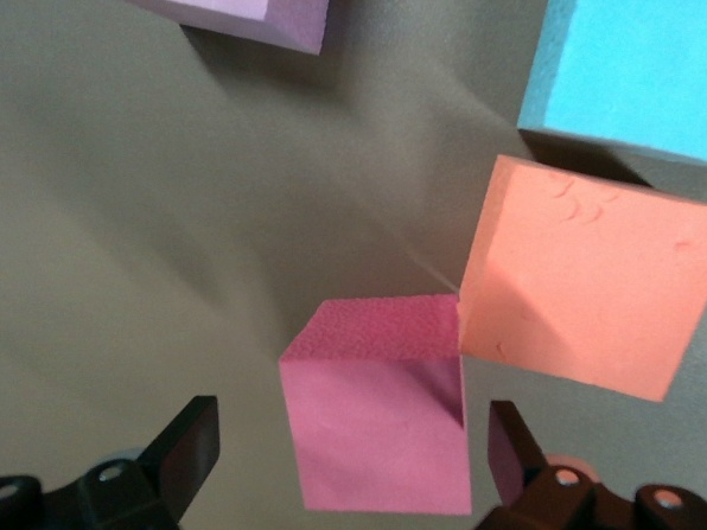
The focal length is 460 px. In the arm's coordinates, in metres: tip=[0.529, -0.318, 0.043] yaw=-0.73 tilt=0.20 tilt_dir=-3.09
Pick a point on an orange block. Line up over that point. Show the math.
Orange block: at (594, 282)
Going straight down, the gripper lands at: (354, 424)
Error right in the image ≈ 0.073 m
Error up in the image ≈ 0.058 m
Image right, in the arm's axes = (cos(yaw), sin(yaw)) = (cos(-0.73), sin(-0.73)) = (0.745, -0.667)
Image up, in the arm's axes = (-sin(yaw), cos(yaw)) = (0.667, 0.745)
Move = error right * image right + error up * image up = 0.073 * (0.745, -0.667) + 0.058 * (0.667, 0.745) = (0.093, -0.005) m
Goal = tip + move = (0.529, -0.318) + (0.093, -0.005) = (0.622, -0.323) m
Length of the move = sqrt(0.093^2 + (-0.005)^2) = 0.093 m
Lined up before the move (within 0.02 m)? 0.093 >= 0.02, so no
